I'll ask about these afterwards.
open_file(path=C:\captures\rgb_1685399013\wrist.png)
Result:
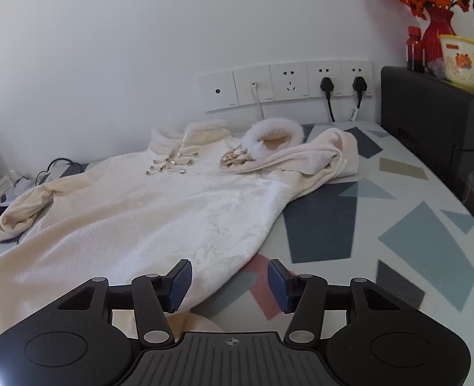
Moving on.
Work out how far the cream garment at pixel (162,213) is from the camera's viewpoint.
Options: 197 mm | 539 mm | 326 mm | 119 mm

326 mm

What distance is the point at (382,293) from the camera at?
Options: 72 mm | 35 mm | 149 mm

72 mm

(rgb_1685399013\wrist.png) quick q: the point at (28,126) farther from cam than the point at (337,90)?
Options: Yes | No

Yes

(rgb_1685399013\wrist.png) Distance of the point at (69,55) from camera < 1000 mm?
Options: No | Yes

Yes

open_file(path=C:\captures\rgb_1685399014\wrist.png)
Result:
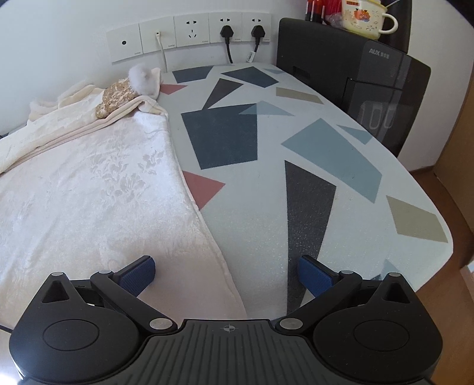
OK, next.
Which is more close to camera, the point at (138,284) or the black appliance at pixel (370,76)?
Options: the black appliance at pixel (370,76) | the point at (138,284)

the point at (138,284)

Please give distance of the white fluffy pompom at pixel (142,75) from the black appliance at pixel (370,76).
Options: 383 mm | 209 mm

383 mm

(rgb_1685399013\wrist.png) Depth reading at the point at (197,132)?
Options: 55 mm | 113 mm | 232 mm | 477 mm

477 mm

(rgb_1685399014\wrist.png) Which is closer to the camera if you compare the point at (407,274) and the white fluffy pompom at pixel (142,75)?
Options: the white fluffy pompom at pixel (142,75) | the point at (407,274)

the point at (407,274)

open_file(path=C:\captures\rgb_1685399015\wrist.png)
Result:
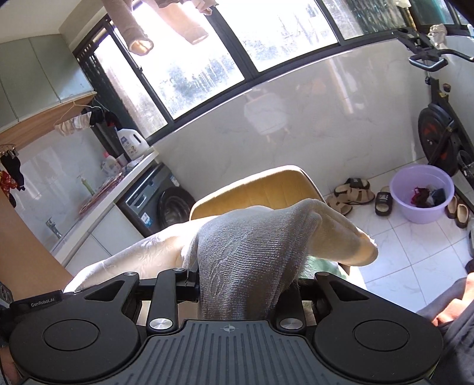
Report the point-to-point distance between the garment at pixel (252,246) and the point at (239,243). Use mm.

6 mm.

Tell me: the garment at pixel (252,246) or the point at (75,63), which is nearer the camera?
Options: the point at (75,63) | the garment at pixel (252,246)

the garment at pixel (252,246)

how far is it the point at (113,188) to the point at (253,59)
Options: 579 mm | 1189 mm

1189 mm

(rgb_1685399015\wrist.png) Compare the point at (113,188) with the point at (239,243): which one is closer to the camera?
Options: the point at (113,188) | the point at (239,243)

the point at (239,243)

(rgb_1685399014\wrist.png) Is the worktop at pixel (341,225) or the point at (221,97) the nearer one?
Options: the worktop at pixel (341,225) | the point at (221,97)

the worktop at pixel (341,225)

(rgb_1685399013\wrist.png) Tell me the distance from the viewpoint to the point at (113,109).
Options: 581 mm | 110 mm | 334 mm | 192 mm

581 mm

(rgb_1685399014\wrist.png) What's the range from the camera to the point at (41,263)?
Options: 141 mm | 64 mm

141 mm

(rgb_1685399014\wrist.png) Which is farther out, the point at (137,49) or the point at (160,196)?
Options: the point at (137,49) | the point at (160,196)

the point at (137,49)

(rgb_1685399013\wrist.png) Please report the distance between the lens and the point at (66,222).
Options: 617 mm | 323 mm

323 mm

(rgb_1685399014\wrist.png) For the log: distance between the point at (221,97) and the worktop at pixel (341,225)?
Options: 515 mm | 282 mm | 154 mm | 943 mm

282 mm

